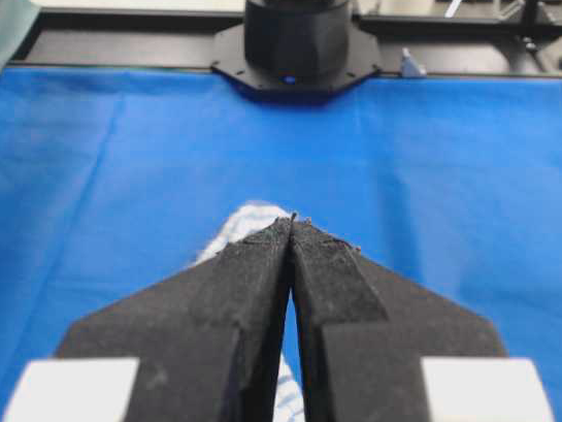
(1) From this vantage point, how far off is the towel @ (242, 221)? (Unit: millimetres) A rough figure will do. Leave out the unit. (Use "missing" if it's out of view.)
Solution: 582
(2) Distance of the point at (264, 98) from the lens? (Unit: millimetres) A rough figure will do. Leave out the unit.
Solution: 768
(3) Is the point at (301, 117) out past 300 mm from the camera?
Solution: yes
